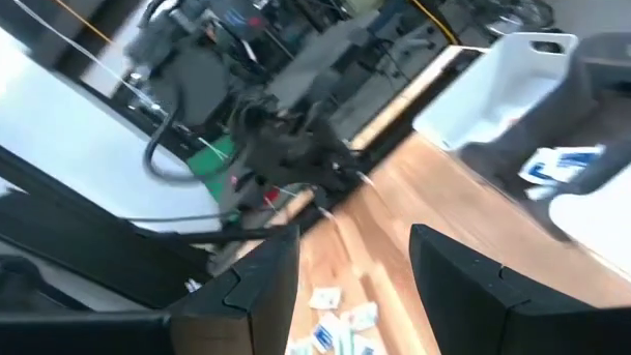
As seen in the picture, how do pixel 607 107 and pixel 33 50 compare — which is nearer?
pixel 607 107

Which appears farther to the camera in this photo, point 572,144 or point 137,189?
point 137,189

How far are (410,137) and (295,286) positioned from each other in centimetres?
60.0

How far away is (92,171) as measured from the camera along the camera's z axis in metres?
3.108

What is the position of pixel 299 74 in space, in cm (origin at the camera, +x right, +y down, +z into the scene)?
(-5.2, -35.4, 114.9)

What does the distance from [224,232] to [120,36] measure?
9.681ft

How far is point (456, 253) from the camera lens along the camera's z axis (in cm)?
8.0

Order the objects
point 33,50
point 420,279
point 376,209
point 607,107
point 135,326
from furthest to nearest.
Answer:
point 33,50 > point 376,209 > point 607,107 > point 420,279 > point 135,326

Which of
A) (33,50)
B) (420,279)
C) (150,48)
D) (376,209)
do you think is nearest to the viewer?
(420,279)

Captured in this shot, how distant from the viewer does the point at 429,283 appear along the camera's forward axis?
0.088 meters

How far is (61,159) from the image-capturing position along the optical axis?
2980 mm

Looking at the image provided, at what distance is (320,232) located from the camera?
676 millimetres

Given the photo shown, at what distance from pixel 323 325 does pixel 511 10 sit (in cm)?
199.7

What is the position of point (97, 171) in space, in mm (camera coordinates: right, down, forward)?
(-2000, -57, 3128)

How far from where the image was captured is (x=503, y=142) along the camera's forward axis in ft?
1.295

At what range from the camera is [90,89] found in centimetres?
313.3

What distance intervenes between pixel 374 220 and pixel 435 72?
383 mm

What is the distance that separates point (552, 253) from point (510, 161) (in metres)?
0.129

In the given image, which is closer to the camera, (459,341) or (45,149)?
(459,341)

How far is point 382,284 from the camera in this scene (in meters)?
0.461

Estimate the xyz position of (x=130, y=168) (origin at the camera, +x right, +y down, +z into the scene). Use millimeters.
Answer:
(-1790, -90, 3283)

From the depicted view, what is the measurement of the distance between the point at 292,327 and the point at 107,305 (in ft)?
8.489

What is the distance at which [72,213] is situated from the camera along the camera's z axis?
620mm
